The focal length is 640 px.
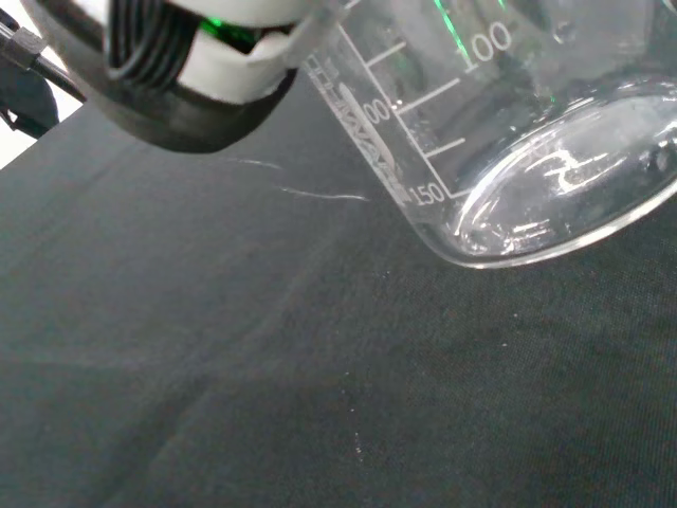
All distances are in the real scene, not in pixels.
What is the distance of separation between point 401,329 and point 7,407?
0.169m

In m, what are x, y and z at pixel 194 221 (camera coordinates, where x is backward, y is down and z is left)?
(-0.315, -0.016, 0.072)

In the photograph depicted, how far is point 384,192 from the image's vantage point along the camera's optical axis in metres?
0.251

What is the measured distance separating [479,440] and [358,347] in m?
0.052

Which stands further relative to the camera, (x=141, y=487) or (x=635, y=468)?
(x=141, y=487)

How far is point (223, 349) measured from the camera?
8.59 inches

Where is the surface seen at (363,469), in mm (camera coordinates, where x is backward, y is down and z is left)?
(-153, 51, -5)

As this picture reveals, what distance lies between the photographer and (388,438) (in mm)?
156

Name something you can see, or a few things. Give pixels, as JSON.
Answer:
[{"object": "beaker", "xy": [508, 137]}]

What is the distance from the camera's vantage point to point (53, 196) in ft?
1.532

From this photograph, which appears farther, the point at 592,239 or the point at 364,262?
the point at 364,262

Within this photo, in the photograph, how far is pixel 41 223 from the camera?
428 mm

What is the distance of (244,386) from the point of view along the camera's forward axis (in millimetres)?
198

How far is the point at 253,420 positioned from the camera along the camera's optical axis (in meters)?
0.184

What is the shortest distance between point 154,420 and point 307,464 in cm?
6.6

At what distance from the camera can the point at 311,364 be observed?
0.191 m

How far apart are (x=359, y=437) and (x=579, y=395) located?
5.3cm

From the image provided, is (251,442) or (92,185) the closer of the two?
(251,442)
